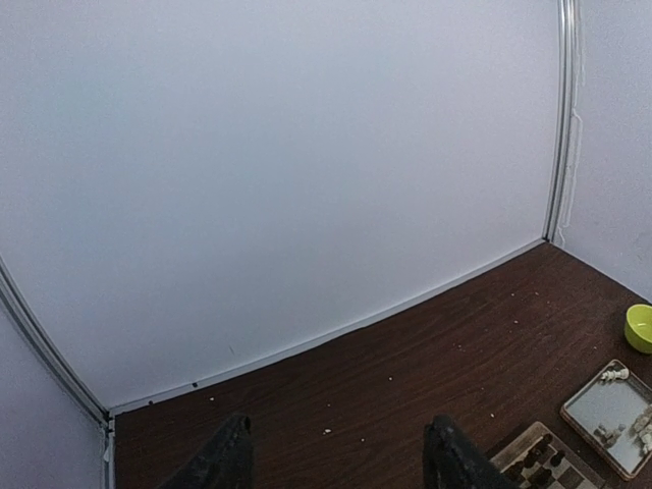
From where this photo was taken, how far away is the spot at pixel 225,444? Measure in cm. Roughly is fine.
7 cm.
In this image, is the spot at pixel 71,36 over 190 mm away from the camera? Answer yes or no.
yes
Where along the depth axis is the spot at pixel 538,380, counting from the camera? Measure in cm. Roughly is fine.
Its depth is about 48 cm.
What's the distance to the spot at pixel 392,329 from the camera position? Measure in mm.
It's 640 mm away.
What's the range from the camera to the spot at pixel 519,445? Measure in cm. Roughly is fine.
The camera is 37 cm from the spot at pixel 519,445.
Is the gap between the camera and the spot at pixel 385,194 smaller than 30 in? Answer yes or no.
yes
